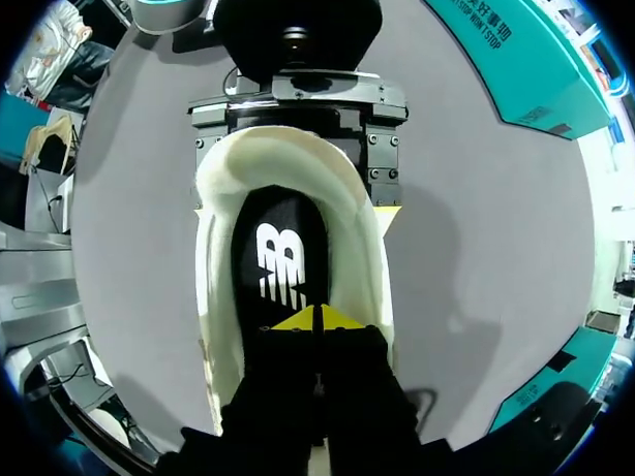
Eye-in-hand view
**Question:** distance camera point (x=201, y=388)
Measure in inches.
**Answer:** 6.7

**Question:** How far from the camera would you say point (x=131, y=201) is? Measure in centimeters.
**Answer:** 17.0

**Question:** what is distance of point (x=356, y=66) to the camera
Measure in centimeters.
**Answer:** 9.3

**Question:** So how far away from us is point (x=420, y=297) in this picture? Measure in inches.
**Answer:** 6.6

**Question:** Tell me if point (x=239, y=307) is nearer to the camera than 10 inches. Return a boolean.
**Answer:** True

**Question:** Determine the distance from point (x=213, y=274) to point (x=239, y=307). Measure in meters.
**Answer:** 0.040

